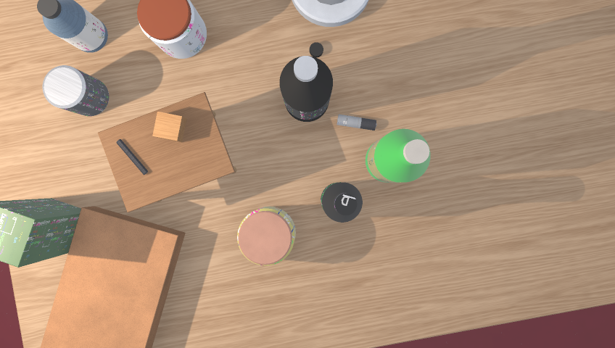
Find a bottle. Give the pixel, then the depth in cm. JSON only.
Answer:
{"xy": [73, 24], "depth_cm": 95.9}

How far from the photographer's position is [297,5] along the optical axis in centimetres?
106.0

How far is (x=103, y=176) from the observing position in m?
1.089

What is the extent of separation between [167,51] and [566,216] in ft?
2.365

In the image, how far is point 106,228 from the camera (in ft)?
3.364

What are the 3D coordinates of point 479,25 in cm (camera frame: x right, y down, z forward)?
(29.4, -25.3, 109.1)

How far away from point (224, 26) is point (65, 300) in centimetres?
52.2

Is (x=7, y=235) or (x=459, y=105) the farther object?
(x=459, y=105)

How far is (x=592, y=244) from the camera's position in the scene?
1.084 m

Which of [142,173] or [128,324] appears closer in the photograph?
[142,173]

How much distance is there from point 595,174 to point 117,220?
31.52 inches

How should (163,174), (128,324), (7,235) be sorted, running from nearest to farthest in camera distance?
(7,235) → (163,174) → (128,324)

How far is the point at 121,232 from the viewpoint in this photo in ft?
3.363

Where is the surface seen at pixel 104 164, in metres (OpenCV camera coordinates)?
(-0.346, -0.015, 1.089)

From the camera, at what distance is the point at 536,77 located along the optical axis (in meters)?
1.089

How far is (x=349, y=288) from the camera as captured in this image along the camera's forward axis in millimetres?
1085

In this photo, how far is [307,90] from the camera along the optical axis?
85.7 centimetres

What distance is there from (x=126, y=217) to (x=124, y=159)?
15.7cm
